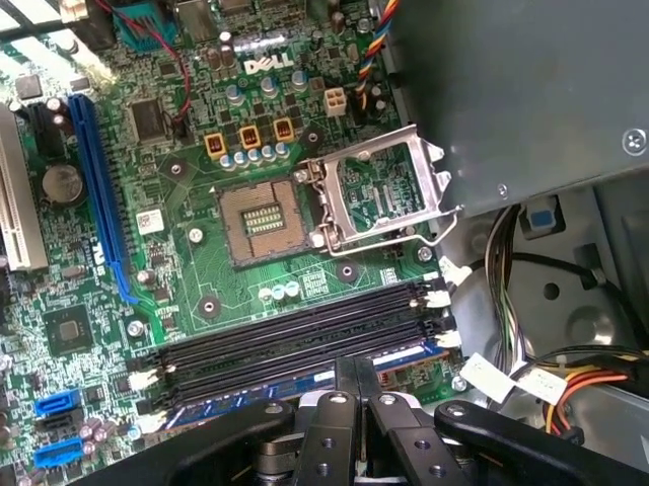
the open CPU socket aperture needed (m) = 0.041
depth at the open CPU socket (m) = 0.214
